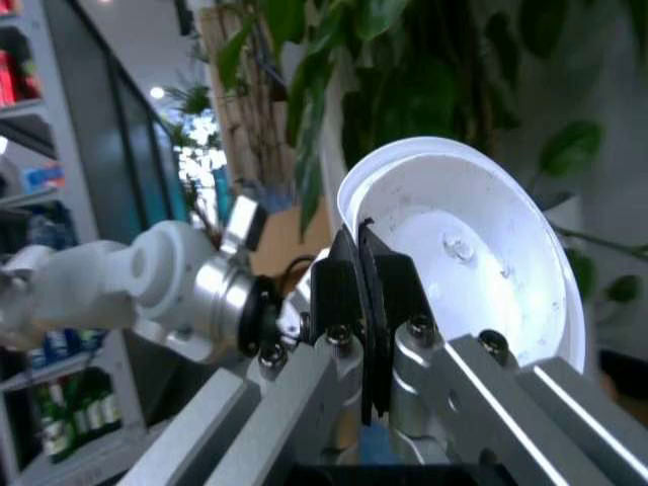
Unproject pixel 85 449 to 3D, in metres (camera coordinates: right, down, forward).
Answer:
(-0.932, 0.608, 1.288)

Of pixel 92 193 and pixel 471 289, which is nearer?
pixel 471 289

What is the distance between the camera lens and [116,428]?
4.336 ft

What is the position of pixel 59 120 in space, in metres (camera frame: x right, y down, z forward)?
(-0.987, -0.351, 1.228)

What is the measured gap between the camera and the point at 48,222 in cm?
135.5

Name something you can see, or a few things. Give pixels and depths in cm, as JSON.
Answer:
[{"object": "white round plastic disc", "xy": [476, 243], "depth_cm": 16.3}]

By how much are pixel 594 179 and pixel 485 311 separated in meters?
0.863

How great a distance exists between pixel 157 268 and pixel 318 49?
36.2cm

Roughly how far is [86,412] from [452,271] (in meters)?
1.595

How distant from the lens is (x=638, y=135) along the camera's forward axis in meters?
0.706

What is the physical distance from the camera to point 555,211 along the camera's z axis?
548 millimetres

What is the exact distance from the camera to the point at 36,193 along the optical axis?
125.4cm

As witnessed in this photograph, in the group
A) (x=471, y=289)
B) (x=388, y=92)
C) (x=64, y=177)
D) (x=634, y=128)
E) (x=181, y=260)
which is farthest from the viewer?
(x=64, y=177)

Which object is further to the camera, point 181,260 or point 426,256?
point 181,260

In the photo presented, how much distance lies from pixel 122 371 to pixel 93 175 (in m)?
0.627

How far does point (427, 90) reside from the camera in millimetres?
495

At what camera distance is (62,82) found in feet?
4.070

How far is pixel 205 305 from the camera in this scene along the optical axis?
1.294 feet
